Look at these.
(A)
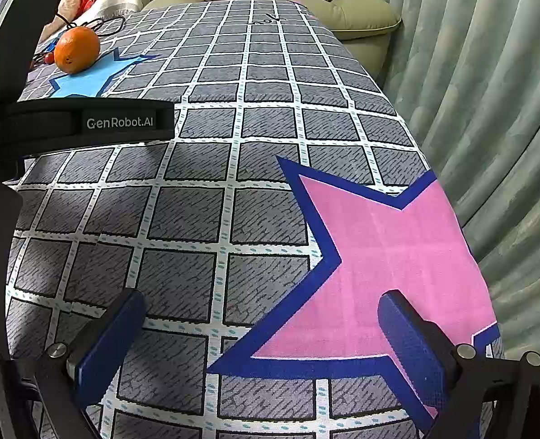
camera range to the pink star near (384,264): 12.4 cm
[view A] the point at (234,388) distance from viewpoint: 9.2 cm
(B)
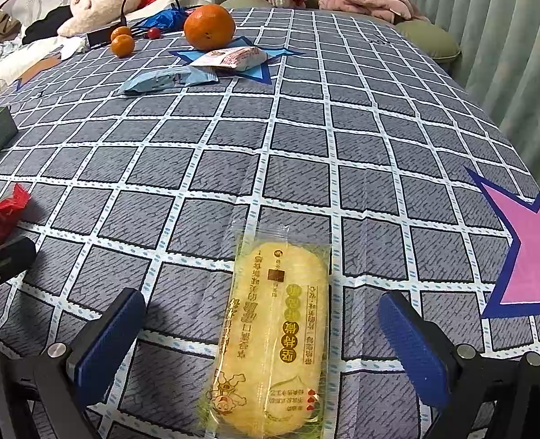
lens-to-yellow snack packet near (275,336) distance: 9.2 cm
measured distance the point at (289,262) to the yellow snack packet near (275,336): 3.1 cm
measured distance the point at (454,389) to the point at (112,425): 11.8 cm
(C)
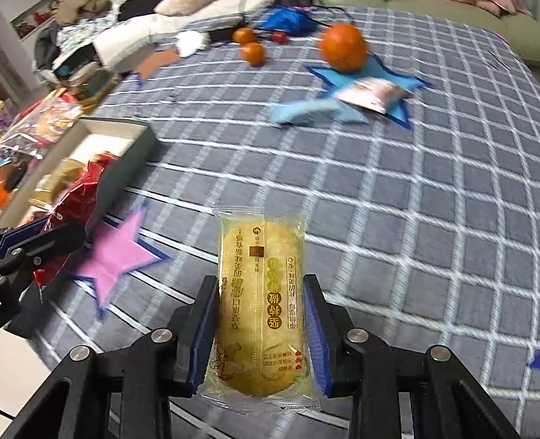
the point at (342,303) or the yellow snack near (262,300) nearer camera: the yellow snack near (262,300)
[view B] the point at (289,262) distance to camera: 11.2 cm
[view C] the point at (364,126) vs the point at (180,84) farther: the point at (180,84)
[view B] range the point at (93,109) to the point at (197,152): 14.4 cm
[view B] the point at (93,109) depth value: 21.4 cm
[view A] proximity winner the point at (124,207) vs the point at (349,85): the point at (124,207)
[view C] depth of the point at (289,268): 11.6 cm
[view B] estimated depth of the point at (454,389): 5.1 cm
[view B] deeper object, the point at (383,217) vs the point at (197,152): the point at (197,152)
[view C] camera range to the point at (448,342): 14.5 cm
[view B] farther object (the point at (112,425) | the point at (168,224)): the point at (168,224)
